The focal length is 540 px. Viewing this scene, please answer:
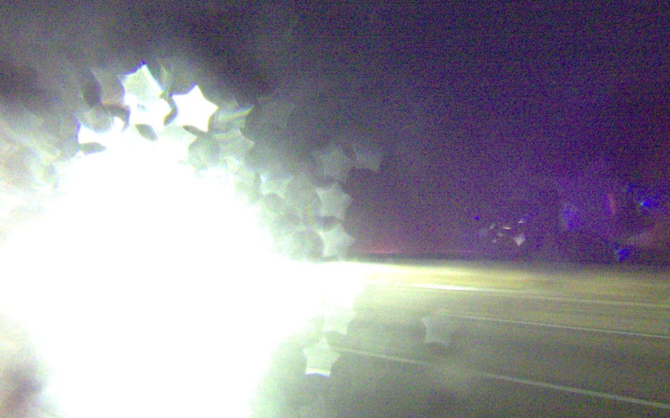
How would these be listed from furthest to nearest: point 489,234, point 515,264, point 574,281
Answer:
point 489,234 > point 515,264 > point 574,281

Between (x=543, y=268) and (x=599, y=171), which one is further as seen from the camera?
(x=599, y=171)

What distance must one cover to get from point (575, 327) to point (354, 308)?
4687mm

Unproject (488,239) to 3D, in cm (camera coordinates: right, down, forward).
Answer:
(1675, 316, 5750)

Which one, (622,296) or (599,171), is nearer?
(622,296)

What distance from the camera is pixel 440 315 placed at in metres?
10.6

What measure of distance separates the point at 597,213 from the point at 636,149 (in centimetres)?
944

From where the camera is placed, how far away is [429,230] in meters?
54.5

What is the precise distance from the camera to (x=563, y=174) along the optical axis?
155 feet

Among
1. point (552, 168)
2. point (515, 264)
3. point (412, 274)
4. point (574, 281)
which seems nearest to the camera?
point (574, 281)

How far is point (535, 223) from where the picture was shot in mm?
51931

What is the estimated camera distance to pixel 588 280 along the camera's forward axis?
13.2 m

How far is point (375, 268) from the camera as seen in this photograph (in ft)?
59.8

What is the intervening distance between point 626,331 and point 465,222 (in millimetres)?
51549

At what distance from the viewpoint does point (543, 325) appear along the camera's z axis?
8.92 metres

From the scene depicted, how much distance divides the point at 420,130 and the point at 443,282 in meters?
46.1

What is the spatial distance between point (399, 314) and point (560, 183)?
4246cm

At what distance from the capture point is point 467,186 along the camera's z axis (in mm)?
65523

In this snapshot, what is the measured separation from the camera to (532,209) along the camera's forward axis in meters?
51.4

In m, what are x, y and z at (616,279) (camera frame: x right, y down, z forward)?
(6.90, 1.68, 12.79)

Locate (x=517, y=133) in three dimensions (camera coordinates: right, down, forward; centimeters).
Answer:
(1852, -740, 5376)

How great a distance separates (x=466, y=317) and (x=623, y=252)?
26.0ft

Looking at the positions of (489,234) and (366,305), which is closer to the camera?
(366,305)
